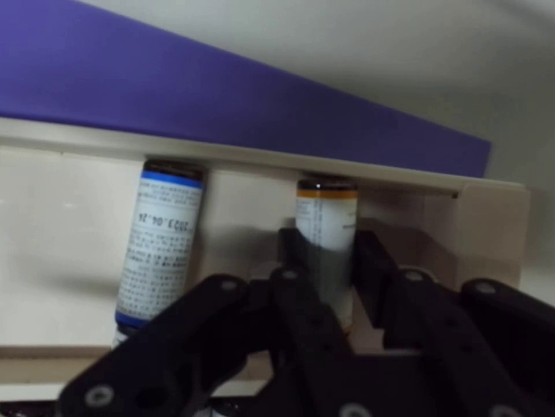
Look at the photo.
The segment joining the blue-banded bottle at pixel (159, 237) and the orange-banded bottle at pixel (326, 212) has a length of 6.3 cm.
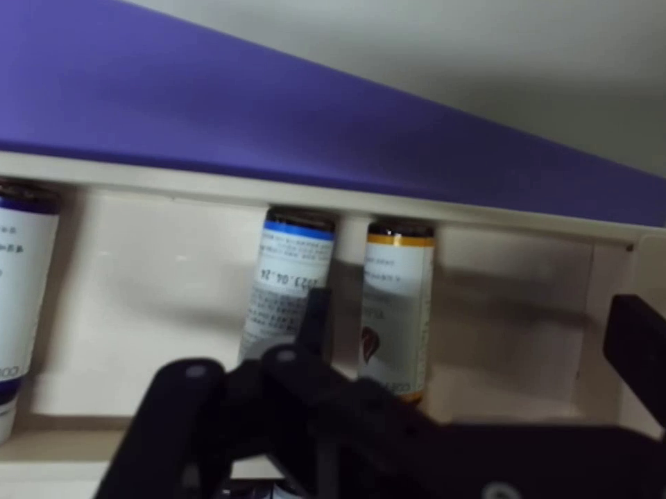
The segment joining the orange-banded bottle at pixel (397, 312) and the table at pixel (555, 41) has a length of 12.7 cm.
